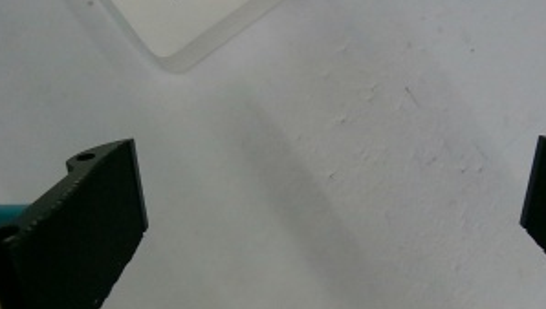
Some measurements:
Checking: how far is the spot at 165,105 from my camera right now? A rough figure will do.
23 cm.
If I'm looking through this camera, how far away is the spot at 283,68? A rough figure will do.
23 cm.
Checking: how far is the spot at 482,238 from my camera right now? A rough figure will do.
23 cm.
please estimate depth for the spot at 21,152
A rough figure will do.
23 cm.
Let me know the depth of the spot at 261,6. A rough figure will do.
22 cm.
